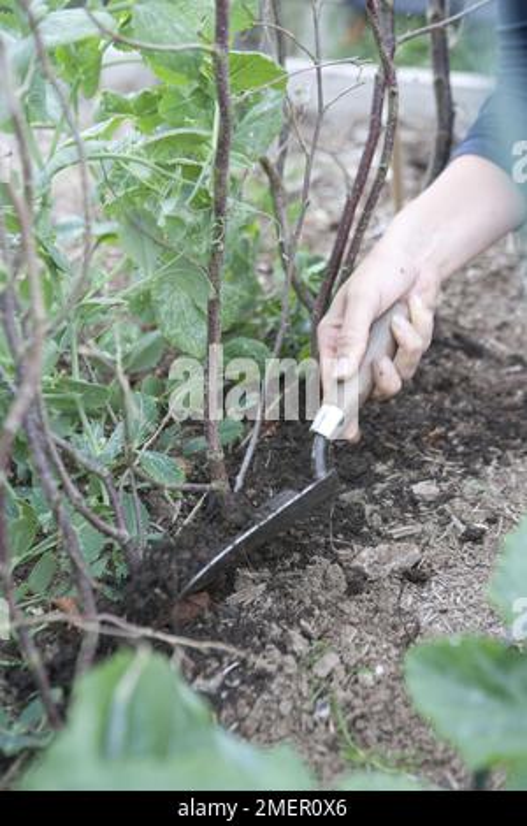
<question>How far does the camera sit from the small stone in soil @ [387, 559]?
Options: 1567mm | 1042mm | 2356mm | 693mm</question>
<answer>1042mm</answer>
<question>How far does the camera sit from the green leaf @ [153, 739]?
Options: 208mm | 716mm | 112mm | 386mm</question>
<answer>716mm</answer>
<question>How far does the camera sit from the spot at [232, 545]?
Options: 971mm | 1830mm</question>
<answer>971mm</answer>
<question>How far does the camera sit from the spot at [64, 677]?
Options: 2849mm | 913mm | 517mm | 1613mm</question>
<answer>913mm</answer>
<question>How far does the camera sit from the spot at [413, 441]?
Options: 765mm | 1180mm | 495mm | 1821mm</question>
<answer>1180mm</answer>
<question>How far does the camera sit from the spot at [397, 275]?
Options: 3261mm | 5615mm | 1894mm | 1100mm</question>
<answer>1100mm</answer>
